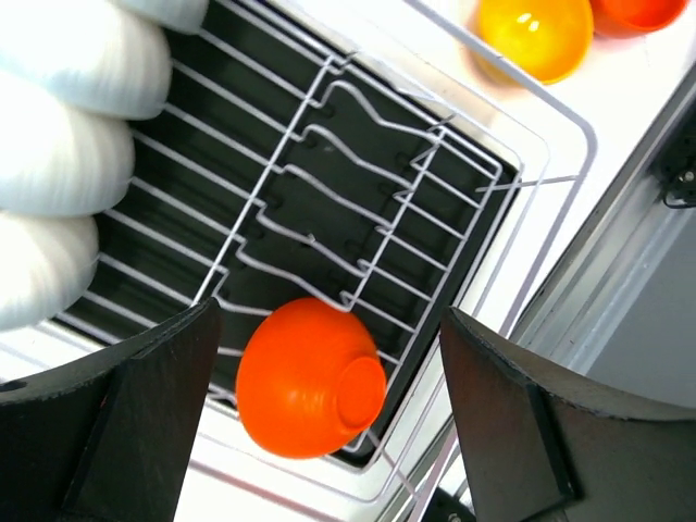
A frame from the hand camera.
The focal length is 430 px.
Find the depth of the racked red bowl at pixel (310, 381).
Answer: The range from the camera to the racked red bowl at pixel (310, 381) is 0.254m.
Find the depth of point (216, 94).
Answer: The range from the camera to point (216, 94) is 0.344m.
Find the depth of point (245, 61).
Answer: The range from the camera to point (245, 61) is 0.342m.
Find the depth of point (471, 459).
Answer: The range from the camera to point (471, 459) is 0.112m.
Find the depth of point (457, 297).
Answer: The range from the camera to point (457, 297) is 0.389m.
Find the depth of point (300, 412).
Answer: The range from the camera to point (300, 412) is 0.254m.
